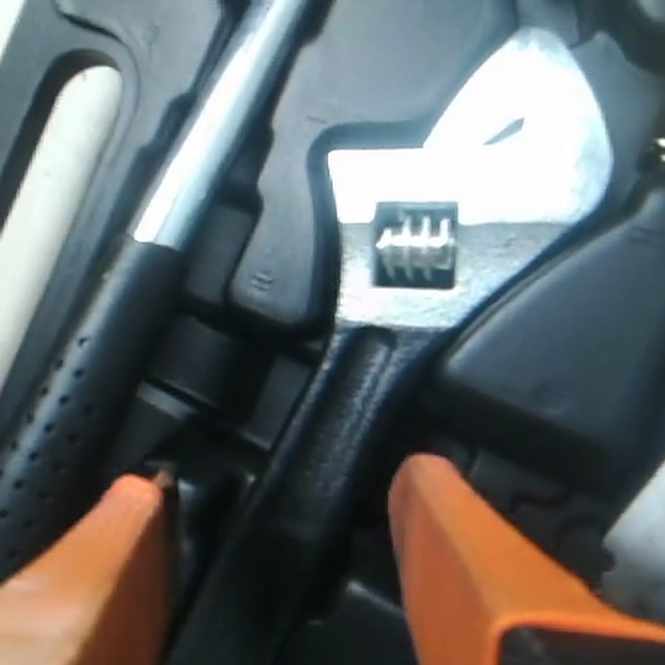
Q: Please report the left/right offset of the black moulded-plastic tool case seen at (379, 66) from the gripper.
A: Right: 1.8 centimeters.
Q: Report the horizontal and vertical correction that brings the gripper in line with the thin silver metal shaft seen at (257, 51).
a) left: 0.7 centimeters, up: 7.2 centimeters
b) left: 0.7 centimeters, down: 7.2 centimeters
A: a) left: 0.7 centimeters, up: 7.2 centimeters
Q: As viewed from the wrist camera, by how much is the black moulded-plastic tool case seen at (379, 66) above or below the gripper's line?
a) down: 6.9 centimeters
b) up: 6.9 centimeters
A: b) up: 6.9 centimeters
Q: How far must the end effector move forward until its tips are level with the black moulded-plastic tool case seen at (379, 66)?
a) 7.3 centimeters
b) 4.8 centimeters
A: b) 4.8 centimeters
